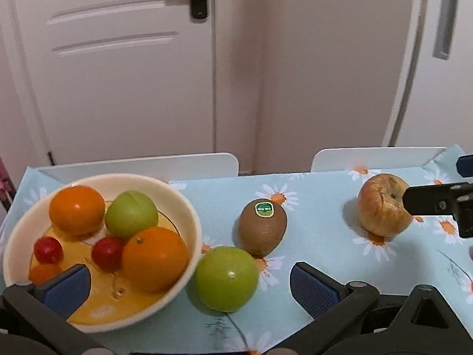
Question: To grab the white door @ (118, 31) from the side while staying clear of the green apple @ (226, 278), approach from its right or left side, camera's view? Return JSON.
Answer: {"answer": "left"}

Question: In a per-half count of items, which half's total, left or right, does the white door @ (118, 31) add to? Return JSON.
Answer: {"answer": "left"}

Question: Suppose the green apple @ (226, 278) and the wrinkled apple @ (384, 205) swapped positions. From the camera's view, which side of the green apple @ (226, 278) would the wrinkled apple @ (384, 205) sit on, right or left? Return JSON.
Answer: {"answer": "left"}

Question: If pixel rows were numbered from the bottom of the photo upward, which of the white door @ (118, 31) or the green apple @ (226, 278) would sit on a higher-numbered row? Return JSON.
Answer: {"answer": "the white door"}

